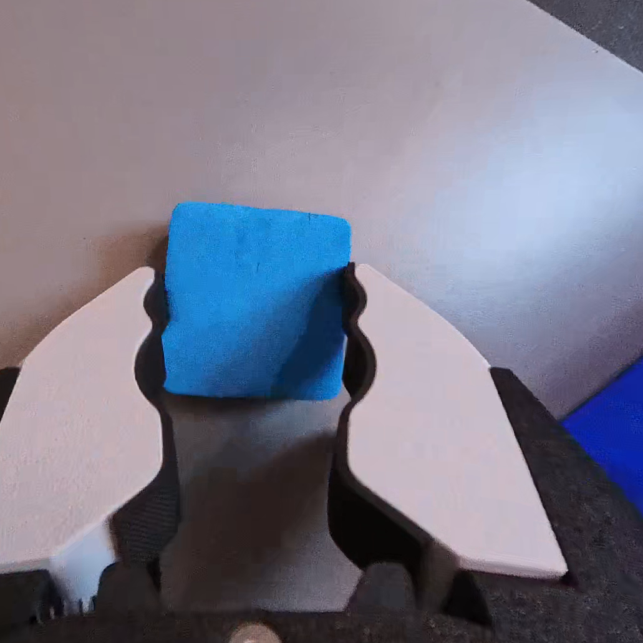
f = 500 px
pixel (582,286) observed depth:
186mm
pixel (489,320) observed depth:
175mm
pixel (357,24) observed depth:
162mm
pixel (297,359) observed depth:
133mm
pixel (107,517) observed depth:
64mm
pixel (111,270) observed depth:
139mm
